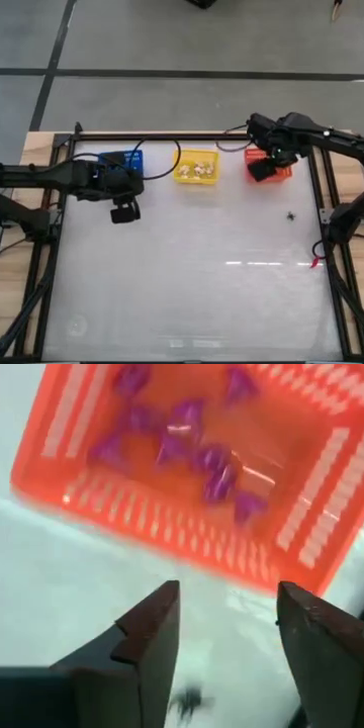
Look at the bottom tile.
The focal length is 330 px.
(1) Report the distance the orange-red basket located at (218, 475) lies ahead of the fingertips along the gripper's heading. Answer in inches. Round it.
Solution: 4 in ahead.
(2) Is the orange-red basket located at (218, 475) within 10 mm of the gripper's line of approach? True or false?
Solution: False.
